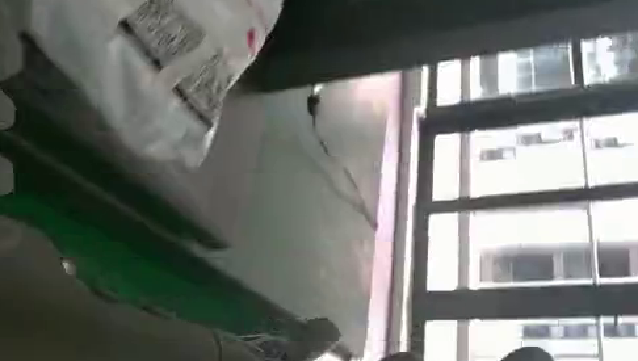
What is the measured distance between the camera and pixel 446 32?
43.9cm

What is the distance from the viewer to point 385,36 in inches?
18.12

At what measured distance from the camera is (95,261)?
0.463 meters

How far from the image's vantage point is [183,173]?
0.428m

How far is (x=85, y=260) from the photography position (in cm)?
45.8

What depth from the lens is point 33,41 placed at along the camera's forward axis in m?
0.335

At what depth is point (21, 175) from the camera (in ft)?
1.303
